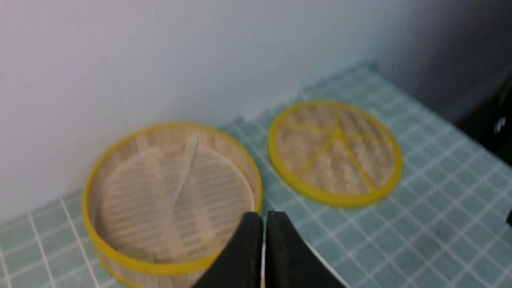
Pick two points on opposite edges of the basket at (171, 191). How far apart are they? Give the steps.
Real size ~ 27.3 cm
Edges: (105, 266), (226, 134)
Size in pixels = sqrt((226 - 105)**2 + (266 - 134)**2) = 179 px
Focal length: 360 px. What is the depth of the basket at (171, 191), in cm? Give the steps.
Depth = focal length * real size / size in pixels = 360 * 27.3 / 179 = 54.9 cm
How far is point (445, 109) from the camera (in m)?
1.518
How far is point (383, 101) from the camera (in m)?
0.882
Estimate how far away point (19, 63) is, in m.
0.414
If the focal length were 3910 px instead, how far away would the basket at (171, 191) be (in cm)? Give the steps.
Depth = focal length * real size / size in pixels = 3910 * 27.3 / 179 = 596.3 cm
